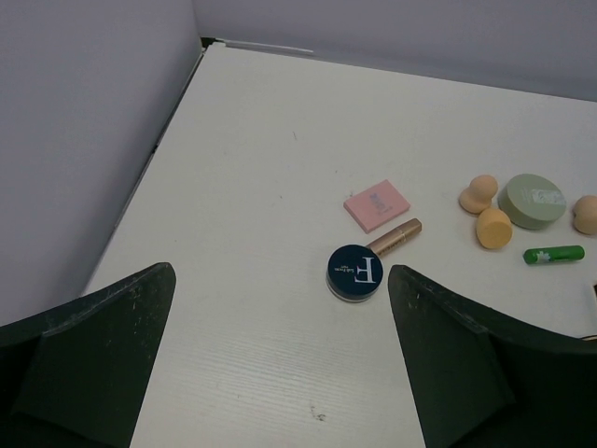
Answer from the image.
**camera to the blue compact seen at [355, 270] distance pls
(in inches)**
Around 16.3 inches.

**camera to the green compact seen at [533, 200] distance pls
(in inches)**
Around 18.4 inches.

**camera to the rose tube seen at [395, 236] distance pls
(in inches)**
Around 17.5 inches.

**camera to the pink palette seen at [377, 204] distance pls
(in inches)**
Around 18.9 inches.

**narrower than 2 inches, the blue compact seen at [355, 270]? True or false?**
False

